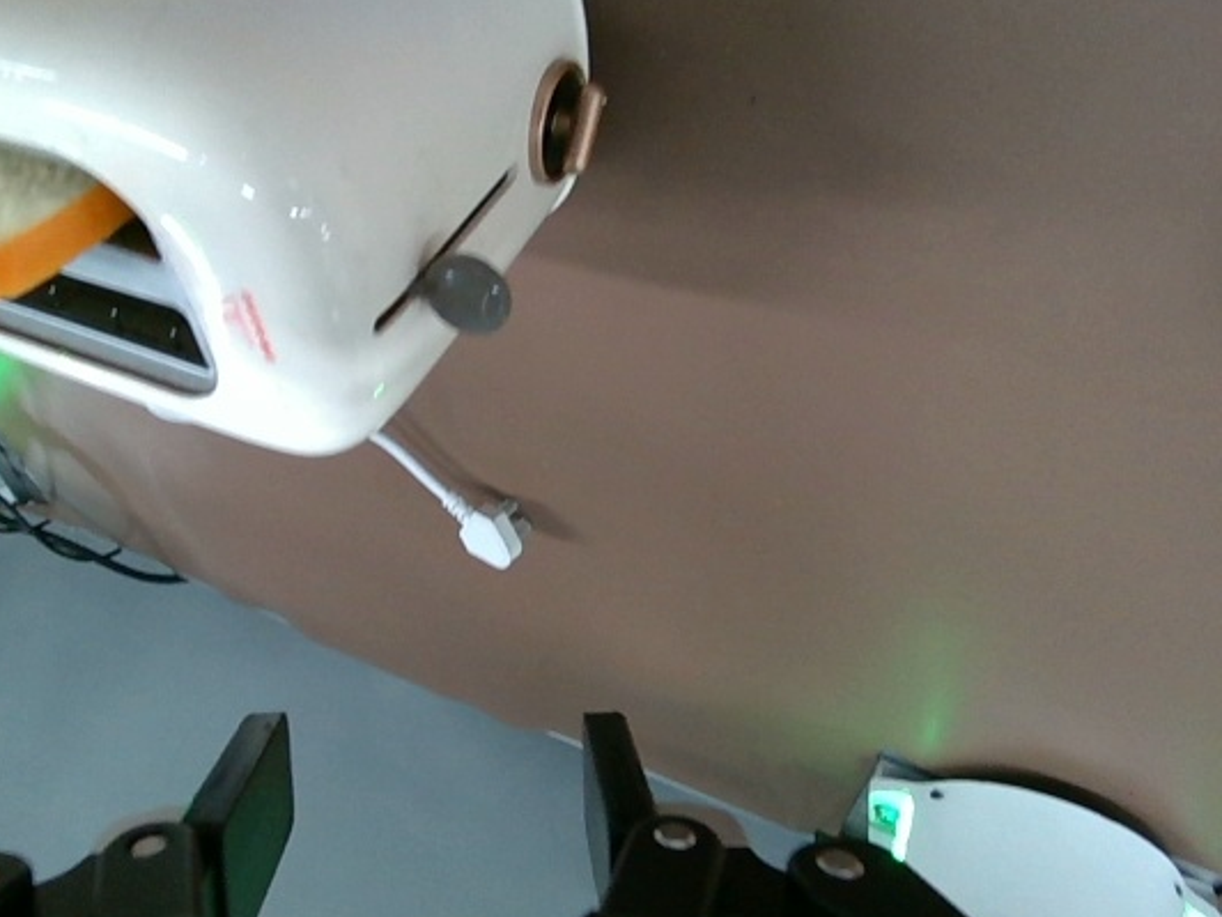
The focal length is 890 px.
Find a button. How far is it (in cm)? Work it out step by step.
Location: (467, 290)
Edges: (429, 265), (505, 321)
Size in pixels = √((505 - 429)² + (321 - 265)²) = 94 px
True size ≈ 2.5 cm
Distance from the camera = focal length × true size / size in pixels = 890 × 2.5 / 94 = 23.7 cm
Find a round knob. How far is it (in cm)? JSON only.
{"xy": [561, 118], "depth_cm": 28.7}
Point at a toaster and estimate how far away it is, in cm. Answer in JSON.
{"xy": [214, 106], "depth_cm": 19.8}
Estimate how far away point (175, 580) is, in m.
0.980
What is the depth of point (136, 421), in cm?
72.2
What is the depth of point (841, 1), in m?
0.266
